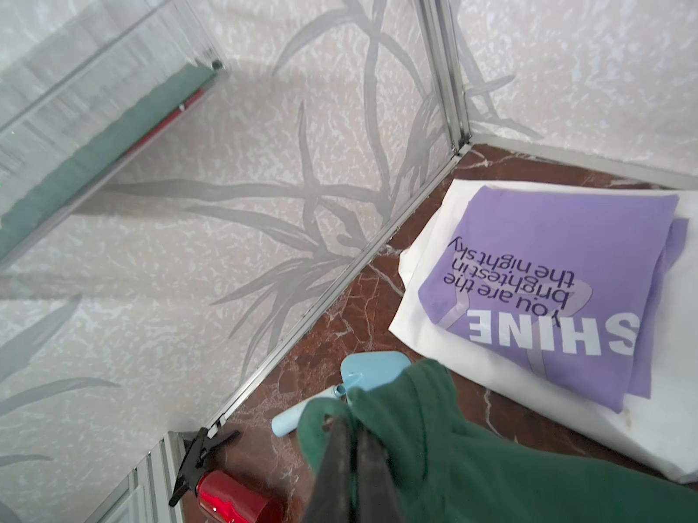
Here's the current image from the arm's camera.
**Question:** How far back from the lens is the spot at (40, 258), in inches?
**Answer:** Estimated at 12.3 inches.

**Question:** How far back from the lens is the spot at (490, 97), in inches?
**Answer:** Estimated at 19.0 inches.

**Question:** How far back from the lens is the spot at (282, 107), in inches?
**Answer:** Estimated at 15.3 inches.

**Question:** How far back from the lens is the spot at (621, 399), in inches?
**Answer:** Estimated at 9.3 inches.

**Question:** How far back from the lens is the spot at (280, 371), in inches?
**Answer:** Estimated at 18.1 inches.

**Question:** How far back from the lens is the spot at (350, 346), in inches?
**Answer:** Estimated at 16.8 inches.

